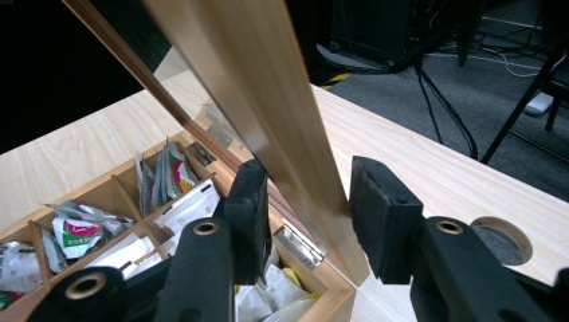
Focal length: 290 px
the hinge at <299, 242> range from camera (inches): 8.1
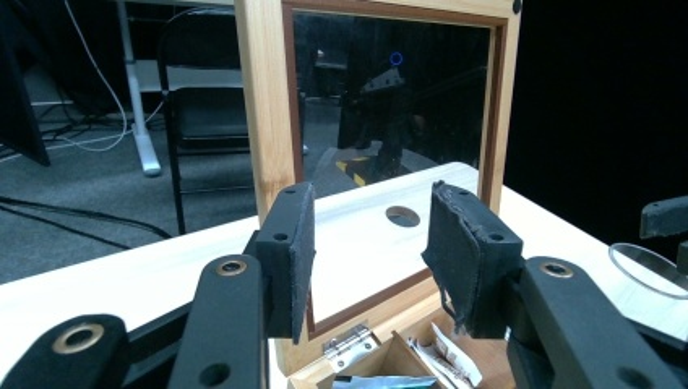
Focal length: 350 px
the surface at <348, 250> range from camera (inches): 9.0
